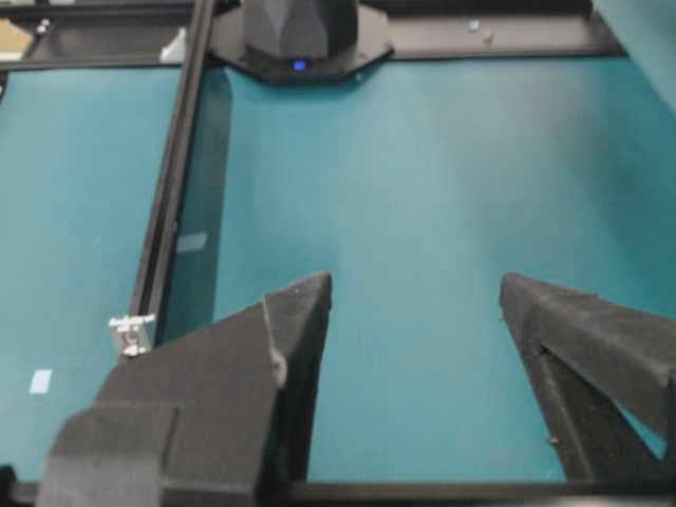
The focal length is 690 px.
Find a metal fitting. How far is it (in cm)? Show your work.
Position in the image: (132, 333)
Opposite edges: (113, 336), (151, 334)
Size in the image = √((151 − 113)² + (336 − 334)²) = 38 px
Physical size ≈ 2.1 cm
Depth = focal length × physical size ÷ size in the image = 690 × 2.1 ÷ 38 = 38.1 cm
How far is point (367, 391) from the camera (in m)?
0.433
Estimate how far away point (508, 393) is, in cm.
43.1
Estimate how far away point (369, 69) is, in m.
0.751
